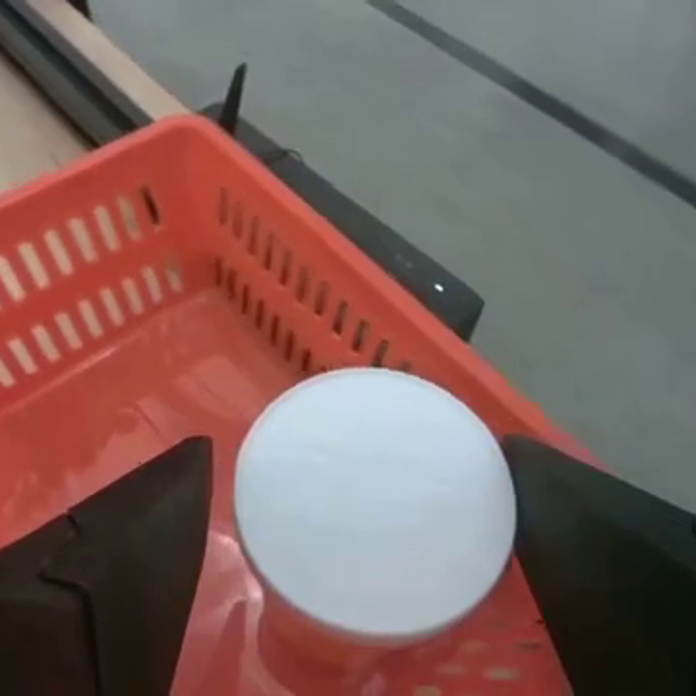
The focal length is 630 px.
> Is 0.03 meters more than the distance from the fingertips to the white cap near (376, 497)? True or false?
True
